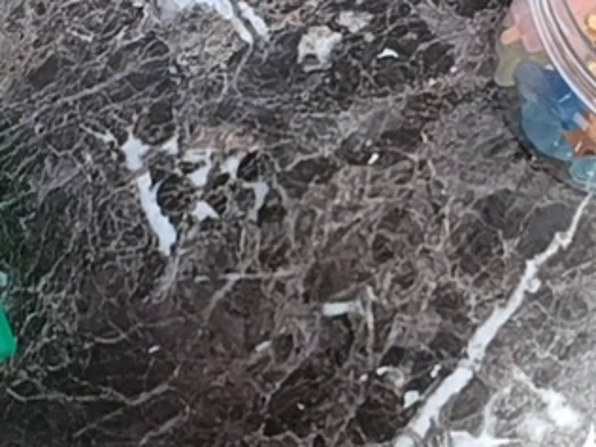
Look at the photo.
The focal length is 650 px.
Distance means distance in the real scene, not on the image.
straight-line distance pixel 457,334 to pixel 55,80 ... 0.151 m.
camera depth of pixel 498,393 ... 0.178 m.
measured depth of pixel 197,280 ... 0.188 m.
